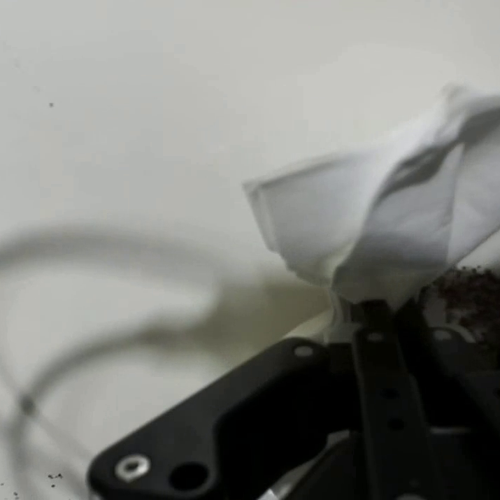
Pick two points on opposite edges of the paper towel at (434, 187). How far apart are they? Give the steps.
Real span ≈ 4.1 cm
Edge pixels: (406, 125), (466, 255)
Span in pixels = √((466 - 406)² + (255 - 125)²) = 143 px
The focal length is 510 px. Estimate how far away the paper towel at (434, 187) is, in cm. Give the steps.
Depth = focal length · real span / span in pixels = 510 · 4.1 / 143 = 14.6 cm
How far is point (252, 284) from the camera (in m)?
0.167
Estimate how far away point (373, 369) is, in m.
0.108
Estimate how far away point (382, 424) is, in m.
0.089
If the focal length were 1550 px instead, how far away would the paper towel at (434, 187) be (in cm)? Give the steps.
Depth = focal length · real span / span in pixels = 1550 · 4.1 / 143 = 44.4 cm
